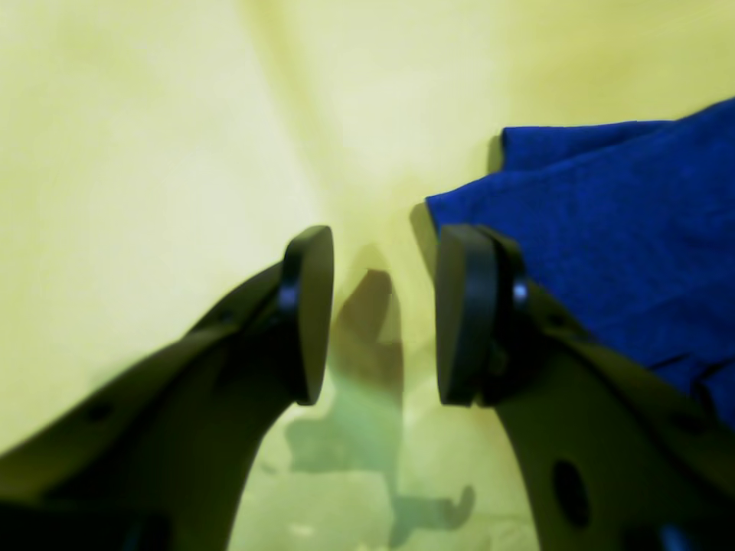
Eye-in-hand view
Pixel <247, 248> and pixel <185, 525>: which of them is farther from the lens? pixel <247, 248>
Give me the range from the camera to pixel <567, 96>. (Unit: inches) 7.0 inches
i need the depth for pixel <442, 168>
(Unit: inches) 6.8 inches
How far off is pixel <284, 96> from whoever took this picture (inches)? 6.3 inches
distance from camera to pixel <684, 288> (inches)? 7.4 inches
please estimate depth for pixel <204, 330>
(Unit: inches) 3.2 inches
